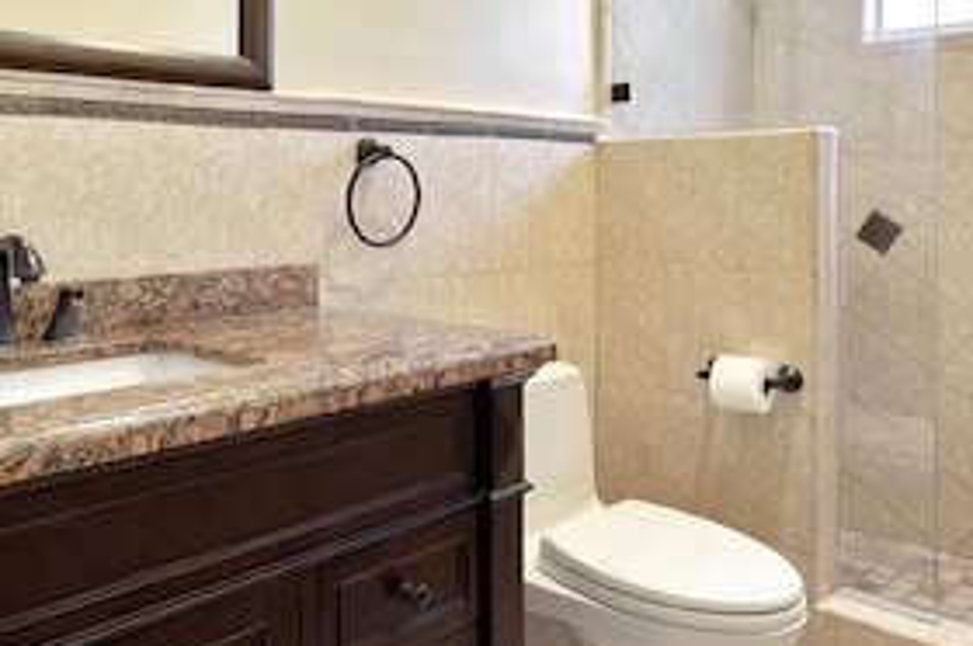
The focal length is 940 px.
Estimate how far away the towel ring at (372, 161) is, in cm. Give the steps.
Edges: (378, 139), (378, 249)
Physical size ≈ 22.1 cm
Size in the image = 249 − 139 = 110 px
Distance = focal length × physical size ÷ size in the image = 940 × 22.1 ÷ 110 = 188.9 cm
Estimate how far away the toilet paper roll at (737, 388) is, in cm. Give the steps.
Edges: (706, 391), (778, 391)
Physical size ≈ 16.7 cm
Size in the image = 778 − 706 = 72 px
Distance = focal length × physical size ÷ size in the image = 940 × 16.7 ÷ 72 = 218.0 cm
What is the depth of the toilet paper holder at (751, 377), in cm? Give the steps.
Edges: (697, 376), (804, 380)
Physical size ≈ 24.7 cm
Size in the image = √((804 − 697)² + (380 − 376)²) = 107 px
Distance = focal length × physical size ÷ size in the image = 940 × 24.7 ÷ 107 = 217.0 cm
